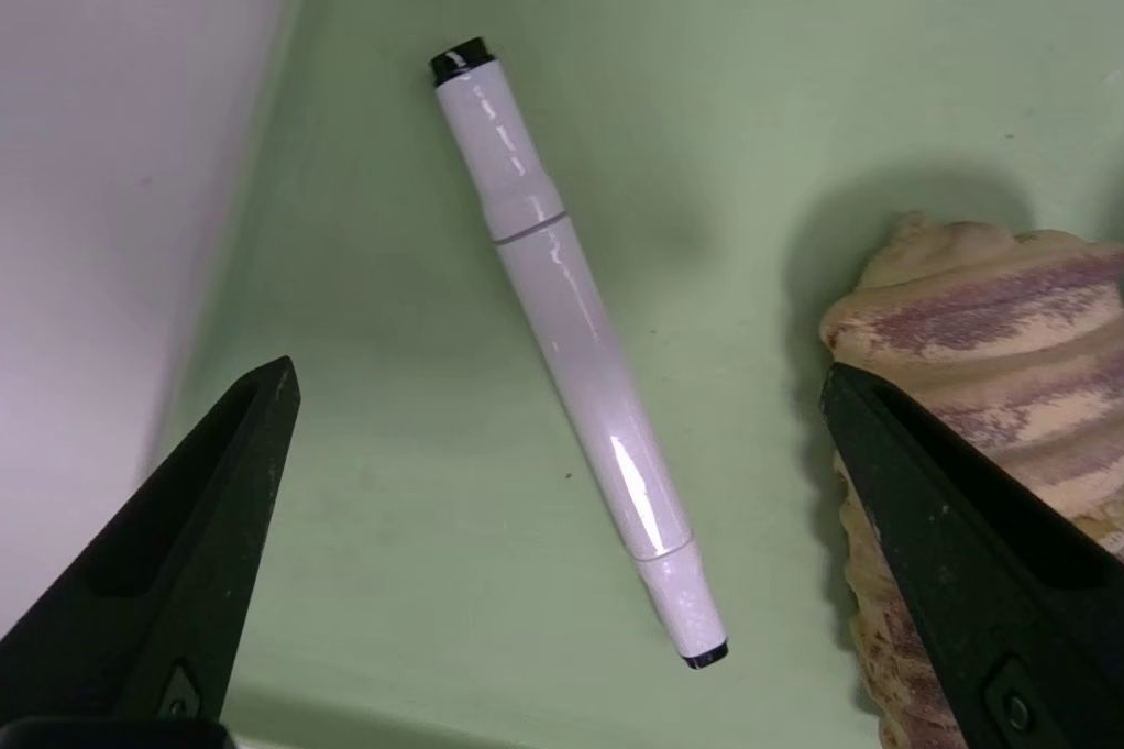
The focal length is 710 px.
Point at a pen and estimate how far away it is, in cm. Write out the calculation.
Position in the image: (571, 329)
Opposite edges: (453, 47), (715, 661)
Size in pixels = sqrt((715 - 453)**2 + (661 - 47)**2) = 668 px
Actual size ~ 15.2 cm
Distance = focal length * actual size / size in pixels = 710 * 15.2 / 668 = 16.2 cm
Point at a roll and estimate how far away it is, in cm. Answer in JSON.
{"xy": [1010, 364], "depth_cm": 13.3}
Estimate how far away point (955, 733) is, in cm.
16.7
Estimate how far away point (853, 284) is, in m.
0.169
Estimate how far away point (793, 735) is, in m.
0.204
